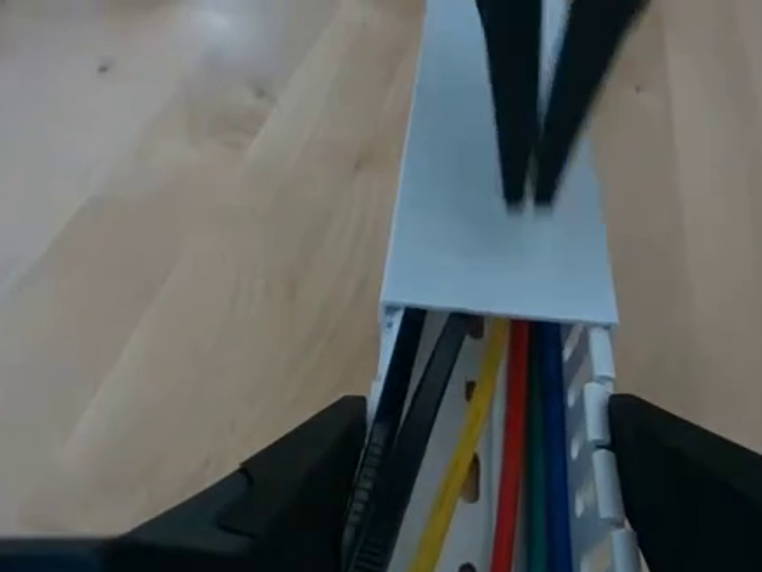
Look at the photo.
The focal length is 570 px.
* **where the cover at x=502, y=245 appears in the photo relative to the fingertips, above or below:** Above.
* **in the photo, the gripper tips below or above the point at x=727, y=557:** Above.
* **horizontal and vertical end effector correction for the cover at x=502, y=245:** 0.3 centimeters to the right; 2.9 centimeters up.
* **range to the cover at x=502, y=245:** 12.1 centimeters.
